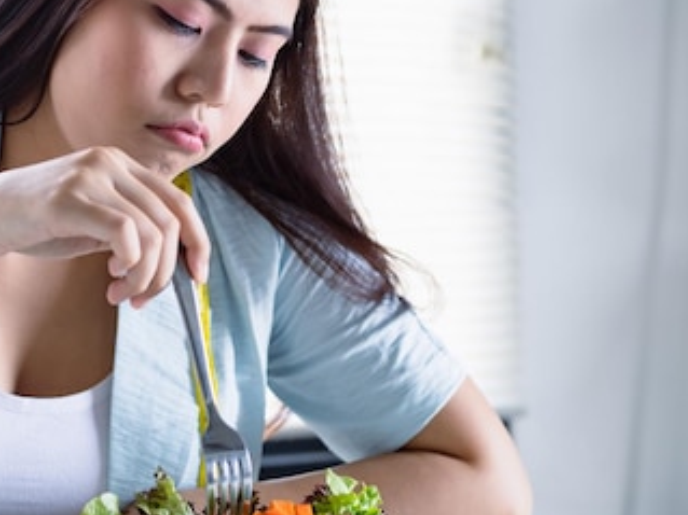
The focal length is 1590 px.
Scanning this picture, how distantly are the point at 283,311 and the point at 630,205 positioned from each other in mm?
1624

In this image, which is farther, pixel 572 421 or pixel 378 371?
pixel 572 421

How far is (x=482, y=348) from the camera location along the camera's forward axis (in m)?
2.91

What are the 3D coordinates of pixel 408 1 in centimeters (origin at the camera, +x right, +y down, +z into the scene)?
(12, -46, 285)

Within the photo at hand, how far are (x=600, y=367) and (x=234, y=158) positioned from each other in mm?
1576

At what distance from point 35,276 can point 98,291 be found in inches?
2.6

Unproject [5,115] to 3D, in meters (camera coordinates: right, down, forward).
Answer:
(-0.32, -0.14, 1.50)

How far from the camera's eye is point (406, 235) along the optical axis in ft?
9.27

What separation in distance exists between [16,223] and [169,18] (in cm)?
36

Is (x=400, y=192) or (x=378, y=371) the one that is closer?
(x=378, y=371)

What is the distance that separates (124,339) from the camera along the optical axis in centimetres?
145

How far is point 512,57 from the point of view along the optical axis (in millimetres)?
2956

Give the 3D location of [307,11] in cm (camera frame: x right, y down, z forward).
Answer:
(-4, -24, 157)

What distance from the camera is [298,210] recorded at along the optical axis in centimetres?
164

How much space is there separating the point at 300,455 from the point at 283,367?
3.41ft

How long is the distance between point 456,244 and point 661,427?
0.60m

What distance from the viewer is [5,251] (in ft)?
3.57

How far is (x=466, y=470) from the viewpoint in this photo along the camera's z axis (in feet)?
4.91

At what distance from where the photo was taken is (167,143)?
4.50ft

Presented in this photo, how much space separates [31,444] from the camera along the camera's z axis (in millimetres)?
1416

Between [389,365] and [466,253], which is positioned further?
[466,253]
